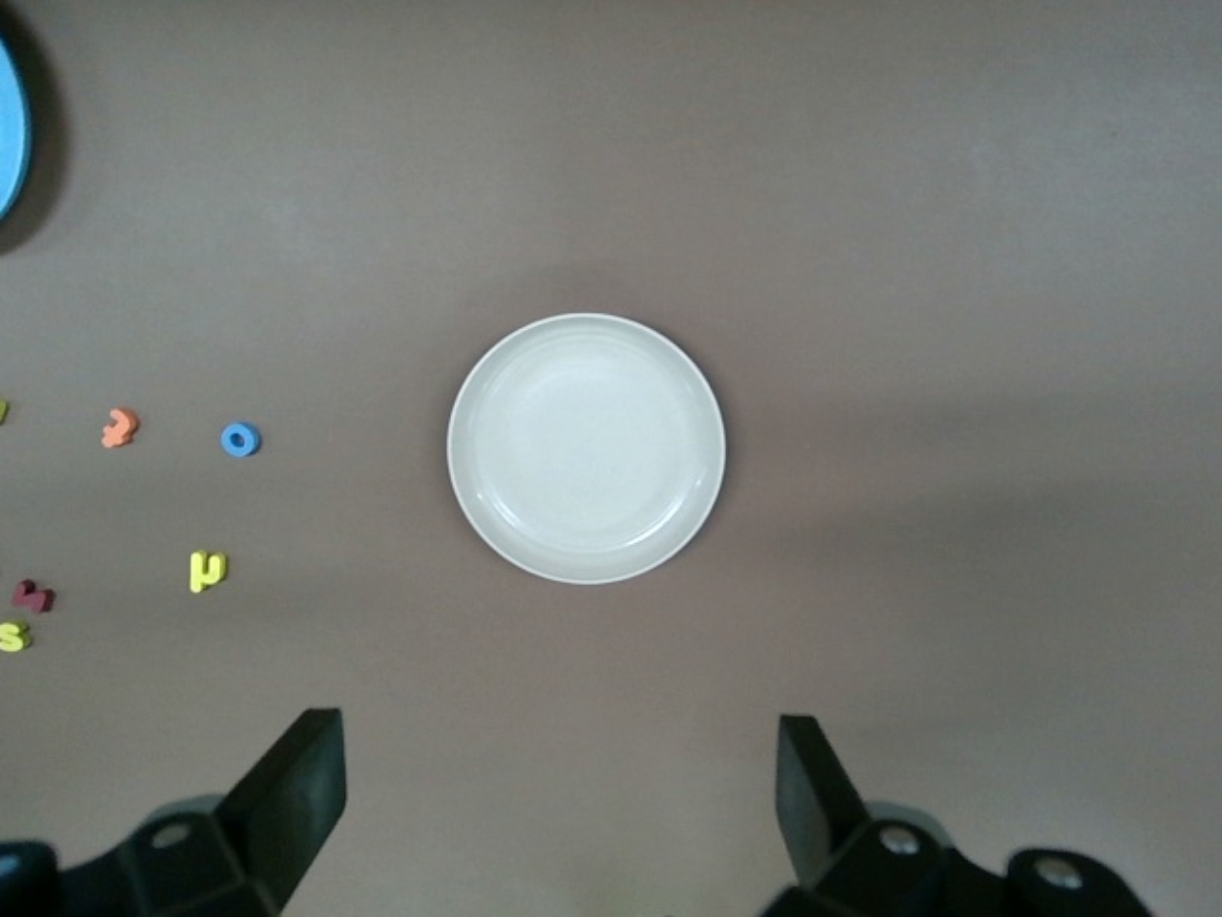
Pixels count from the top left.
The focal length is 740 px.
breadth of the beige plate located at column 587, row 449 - 20.0 centimetres
